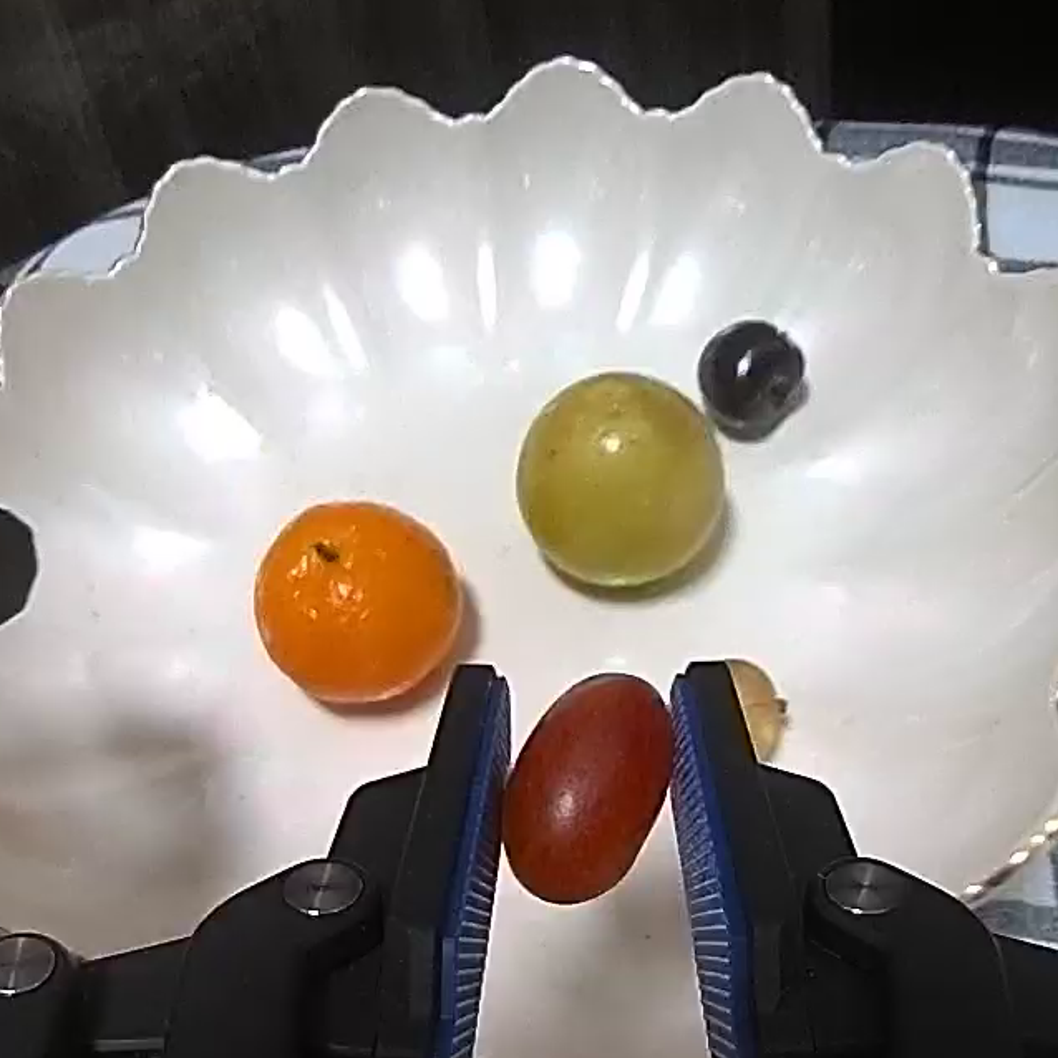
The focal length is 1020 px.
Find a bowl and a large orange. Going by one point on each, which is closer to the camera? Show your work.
Bowl: at (365, 319), depth ≈ 30.8 cm
Large orange: at (355, 604), depth ≈ 20.8 cm
Comparison: 20.8 < 30.8
Answer: large orange
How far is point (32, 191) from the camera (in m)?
0.47
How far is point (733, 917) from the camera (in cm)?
7.7
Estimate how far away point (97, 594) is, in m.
0.24
